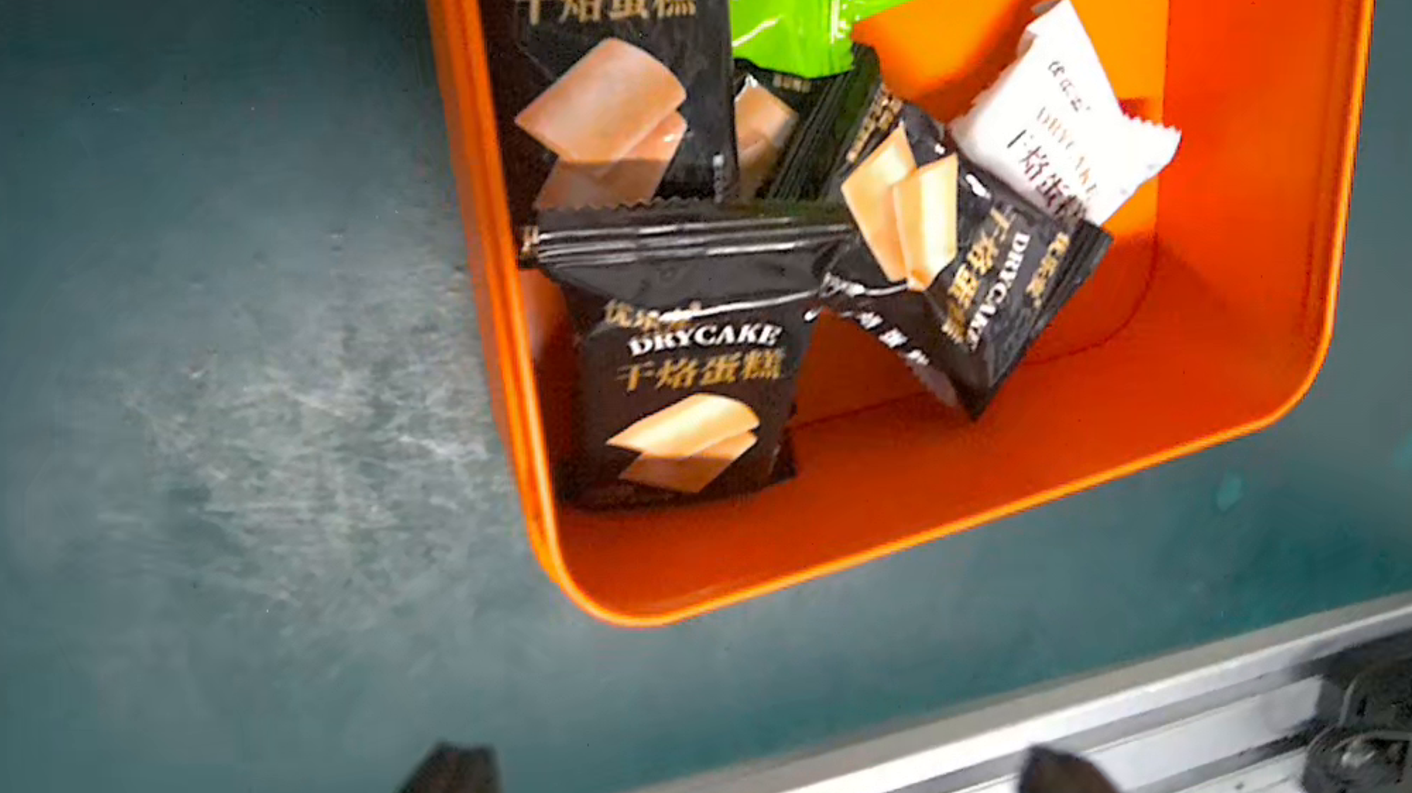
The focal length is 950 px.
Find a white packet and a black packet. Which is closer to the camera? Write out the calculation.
White packet: pixel (1044, 133), depth ≈ 22.0 cm
Black packet: pixel (695, 285), depth ≈ 17.1 cm
Comparison: 17.1 < 22.0
Closer: black packet
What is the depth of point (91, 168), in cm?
16.8
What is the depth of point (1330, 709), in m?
0.334
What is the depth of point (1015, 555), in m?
0.273
